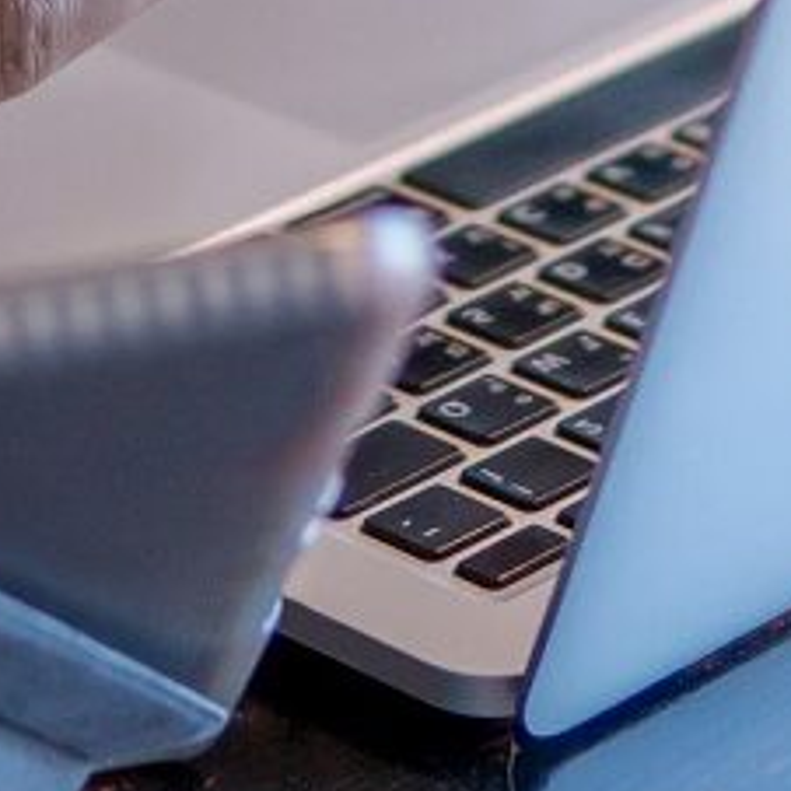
the laptop key near (435, 523) longest visible dimension:
1.7 centimetres
depth to the laptop keyboard:
71.1 centimetres
